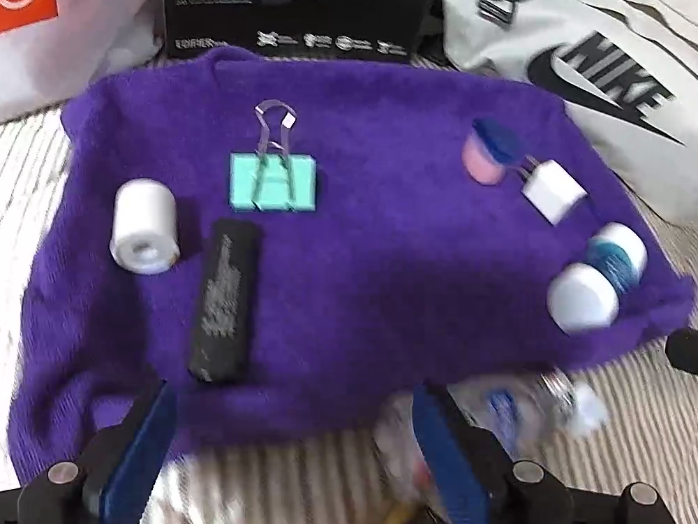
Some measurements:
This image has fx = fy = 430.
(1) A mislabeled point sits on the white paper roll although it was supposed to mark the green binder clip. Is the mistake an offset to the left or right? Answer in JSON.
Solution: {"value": "left"}
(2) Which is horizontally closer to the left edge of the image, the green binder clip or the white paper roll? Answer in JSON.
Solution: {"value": "the white paper roll"}
